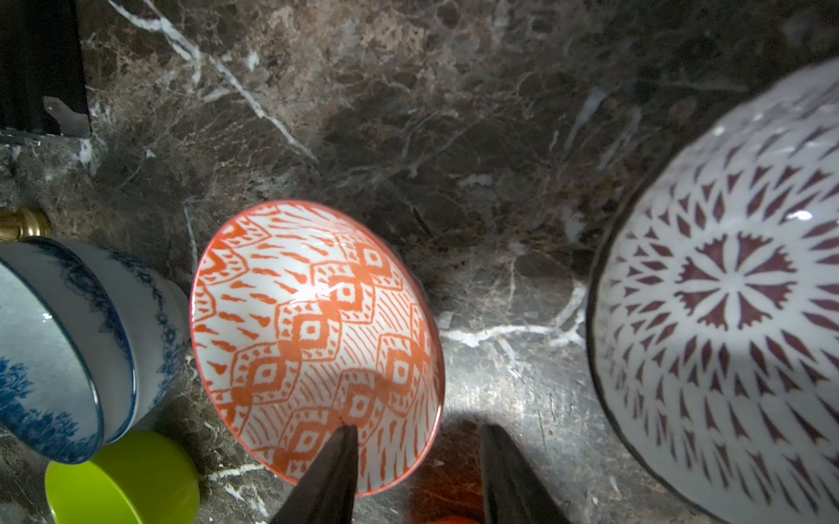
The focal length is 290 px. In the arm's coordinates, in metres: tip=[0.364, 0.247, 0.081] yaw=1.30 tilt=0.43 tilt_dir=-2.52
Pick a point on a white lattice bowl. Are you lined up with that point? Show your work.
White lattice bowl: pixel (726, 290)
Where the gripper would land: (430, 408)
Gap right in the picture ≈ 0.100 m
Gap up in the picture ≈ 0.040 m
Picture right, in the arm's axes = (cos(yaw), sin(yaw)) = (cos(1.30), sin(1.30)) = (0.267, 0.964)
Picture up, in the arm's axes = (-sin(yaw), cos(yaw)) = (-0.964, 0.267)
Move = gap right · picture right + gap up · picture up = 0.100 · (0.267, 0.964) + 0.040 · (-0.964, 0.267) = (-0.012, 0.107) m
Goal = tip + move = (0.364, 0.247) + (-0.012, 0.107) = (0.352, 0.354) m
Length of the move = √((-0.012)² + 0.107²) = 0.108 m
Lined up (within 0.02 m)? 0.108 ≥ 0.02, so no
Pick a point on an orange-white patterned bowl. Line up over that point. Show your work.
Orange-white patterned bowl: pixel (313, 331)
Where the gripper would land: (430, 408)
Gap right in the picture ≈ -0.070 m
Gap up in the picture ≈ 0.010 m
Picture right, in the arm's axes = (cos(yaw), sin(yaw)) = (cos(1.30), sin(1.30)) = (0.267, 0.964)
Picture up, in the arm's axes = (-sin(yaw), cos(yaw)) = (-0.964, 0.267)
Move = gap right · picture right + gap up · picture up = -0.070 · (0.267, 0.964) + 0.010 · (-0.964, 0.267) = (-0.028, -0.065) m
Goal = tip + move = (0.364, 0.247) + (-0.028, -0.065) = (0.336, 0.182) m
Length of the move = √((-0.028)² + (-0.065)²) = 0.071 m
Already lined up (within 0.02 m)? 0.071 ≥ 0.02, so no
